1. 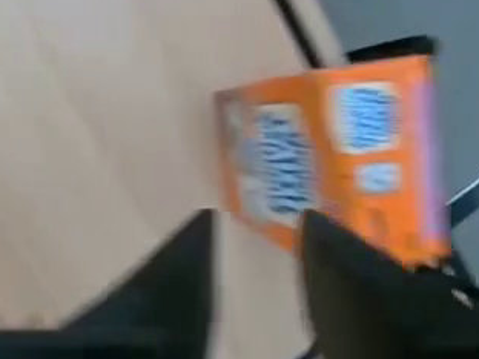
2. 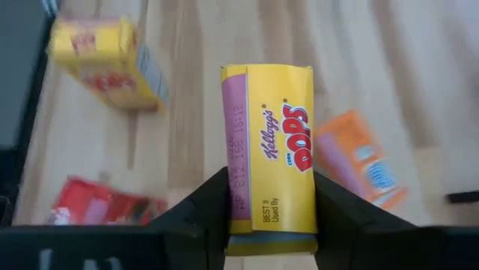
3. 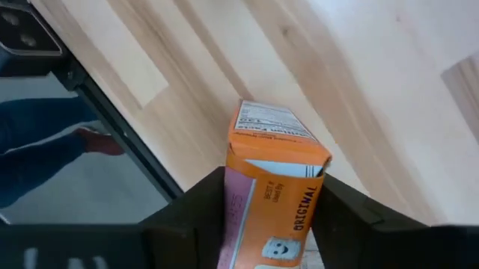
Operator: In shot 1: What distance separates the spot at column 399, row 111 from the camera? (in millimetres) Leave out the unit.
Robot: 164
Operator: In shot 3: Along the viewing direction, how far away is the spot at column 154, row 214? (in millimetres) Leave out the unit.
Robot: 65
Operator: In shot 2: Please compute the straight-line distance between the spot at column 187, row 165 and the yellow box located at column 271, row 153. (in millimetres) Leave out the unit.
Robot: 236
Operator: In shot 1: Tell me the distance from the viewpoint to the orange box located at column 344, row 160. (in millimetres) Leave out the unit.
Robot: 162
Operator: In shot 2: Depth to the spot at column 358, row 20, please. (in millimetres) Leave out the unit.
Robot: 380
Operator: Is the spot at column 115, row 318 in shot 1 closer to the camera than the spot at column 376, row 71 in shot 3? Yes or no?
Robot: yes
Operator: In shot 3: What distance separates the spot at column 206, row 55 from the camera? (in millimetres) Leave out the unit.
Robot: 197
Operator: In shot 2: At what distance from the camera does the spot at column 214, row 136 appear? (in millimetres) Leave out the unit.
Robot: 318
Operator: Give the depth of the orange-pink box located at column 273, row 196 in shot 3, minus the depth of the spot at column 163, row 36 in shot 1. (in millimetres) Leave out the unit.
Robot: -179
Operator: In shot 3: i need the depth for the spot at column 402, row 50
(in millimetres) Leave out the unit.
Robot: 178
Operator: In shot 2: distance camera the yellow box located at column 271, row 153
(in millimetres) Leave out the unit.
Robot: 85
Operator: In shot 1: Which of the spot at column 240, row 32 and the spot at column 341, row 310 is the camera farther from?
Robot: spot at column 240, row 32
